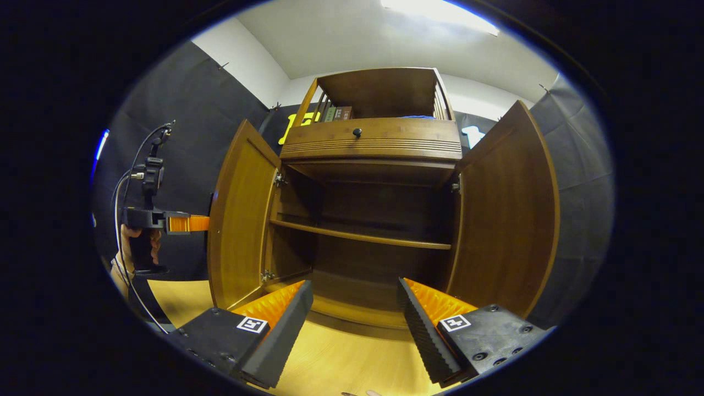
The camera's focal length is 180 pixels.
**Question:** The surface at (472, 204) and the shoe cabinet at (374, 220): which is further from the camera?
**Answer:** the shoe cabinet at (374, 220)

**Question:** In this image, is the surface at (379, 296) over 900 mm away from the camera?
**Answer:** no

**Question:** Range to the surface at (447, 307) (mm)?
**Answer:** 81 mm

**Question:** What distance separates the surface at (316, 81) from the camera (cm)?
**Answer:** 56.5 cm

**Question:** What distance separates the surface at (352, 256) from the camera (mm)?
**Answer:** 688 mm

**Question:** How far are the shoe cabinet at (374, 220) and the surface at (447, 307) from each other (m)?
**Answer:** 0.549 m

